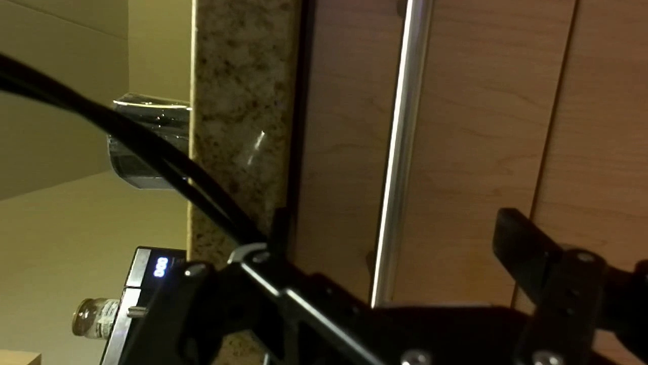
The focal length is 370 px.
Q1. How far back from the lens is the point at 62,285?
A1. approx. 2.3 metres

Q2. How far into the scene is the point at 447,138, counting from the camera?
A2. approx. 0.2 metres

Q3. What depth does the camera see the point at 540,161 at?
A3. approx. 0.2 metres

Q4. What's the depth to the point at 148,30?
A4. approx. 4.1 metres

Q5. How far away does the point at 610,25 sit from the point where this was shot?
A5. approx. 0.2 metres

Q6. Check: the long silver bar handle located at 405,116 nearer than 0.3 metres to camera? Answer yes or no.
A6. yes

